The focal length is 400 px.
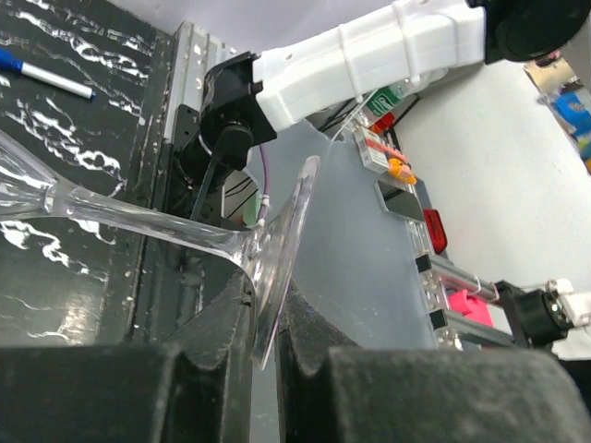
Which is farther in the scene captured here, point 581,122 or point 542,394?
point 581,122

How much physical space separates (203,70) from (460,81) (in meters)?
2.647

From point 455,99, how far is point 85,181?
2.840 m

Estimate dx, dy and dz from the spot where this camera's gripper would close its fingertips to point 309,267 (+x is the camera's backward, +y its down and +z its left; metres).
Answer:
(-0.397, 0.043, -0.031)

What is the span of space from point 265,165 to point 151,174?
0.171 metres

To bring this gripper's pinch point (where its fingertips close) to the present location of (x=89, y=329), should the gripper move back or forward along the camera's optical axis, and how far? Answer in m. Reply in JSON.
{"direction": "forward", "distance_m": 0.166}

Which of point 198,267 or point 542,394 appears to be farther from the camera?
point 198,267

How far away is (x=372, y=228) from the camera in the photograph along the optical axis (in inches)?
27.99

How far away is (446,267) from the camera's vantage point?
790mm

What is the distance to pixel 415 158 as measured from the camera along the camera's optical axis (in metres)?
2.860

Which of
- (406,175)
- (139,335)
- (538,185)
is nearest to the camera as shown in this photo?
(139,335)

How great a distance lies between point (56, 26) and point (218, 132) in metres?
0.250

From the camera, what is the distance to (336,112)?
0.751 metres

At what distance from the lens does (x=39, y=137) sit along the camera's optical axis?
1.193 feet

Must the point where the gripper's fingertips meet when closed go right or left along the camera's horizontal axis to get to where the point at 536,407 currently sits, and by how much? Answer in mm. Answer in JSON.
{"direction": "right", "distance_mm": 31}

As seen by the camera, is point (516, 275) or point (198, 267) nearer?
point (198, 267)

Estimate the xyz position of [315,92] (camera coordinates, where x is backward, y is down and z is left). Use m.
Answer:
(-0.365, -0.117, -0.018)

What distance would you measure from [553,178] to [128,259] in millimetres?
2329

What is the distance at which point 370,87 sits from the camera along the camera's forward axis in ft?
1.196

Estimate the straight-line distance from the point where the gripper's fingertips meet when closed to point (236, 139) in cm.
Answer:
25.8

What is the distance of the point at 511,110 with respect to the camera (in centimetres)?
244.9

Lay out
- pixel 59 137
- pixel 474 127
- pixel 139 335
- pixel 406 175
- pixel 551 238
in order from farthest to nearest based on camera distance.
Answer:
1. pixel 474 127
2. pixel 551 238
3. pixel 406 175
4. pixel 59 137
5. pixel 139 335

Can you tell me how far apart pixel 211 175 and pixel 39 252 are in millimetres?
185

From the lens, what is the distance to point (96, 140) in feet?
1.336

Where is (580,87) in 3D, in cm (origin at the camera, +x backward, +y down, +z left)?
(-238.4, -77.1, -163.2)

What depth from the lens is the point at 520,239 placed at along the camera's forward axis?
2145mm

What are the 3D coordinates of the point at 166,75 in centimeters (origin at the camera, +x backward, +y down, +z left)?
(-53.6, -20.0, 17.6)
